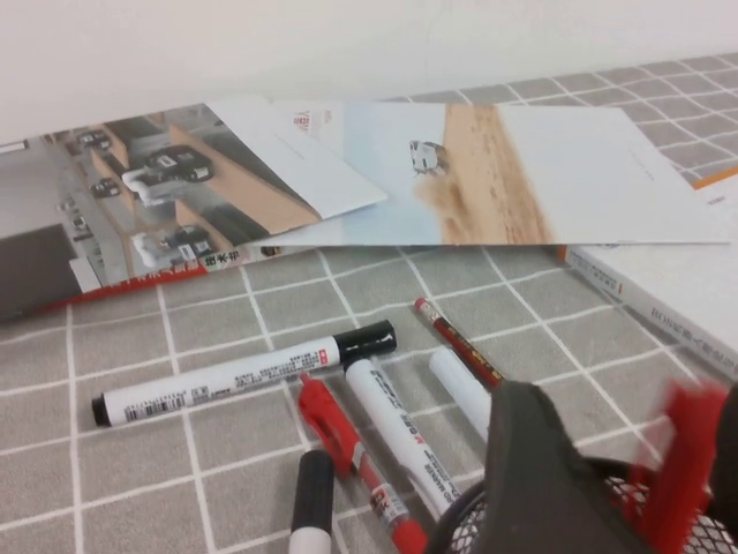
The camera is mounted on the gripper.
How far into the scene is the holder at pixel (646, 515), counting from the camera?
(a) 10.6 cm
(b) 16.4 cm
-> (b) 16.4 cm
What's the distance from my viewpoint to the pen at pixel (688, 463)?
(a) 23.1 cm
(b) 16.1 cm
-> (b) 16.1 cm
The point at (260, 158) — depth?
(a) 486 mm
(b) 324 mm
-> (a) 486 mm
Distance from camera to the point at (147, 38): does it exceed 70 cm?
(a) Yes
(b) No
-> (b) No
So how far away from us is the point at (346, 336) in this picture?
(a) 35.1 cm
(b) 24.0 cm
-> (a) 35.1 cm
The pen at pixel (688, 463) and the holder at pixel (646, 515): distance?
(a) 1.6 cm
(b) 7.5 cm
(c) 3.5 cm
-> (a) 1.6 cm
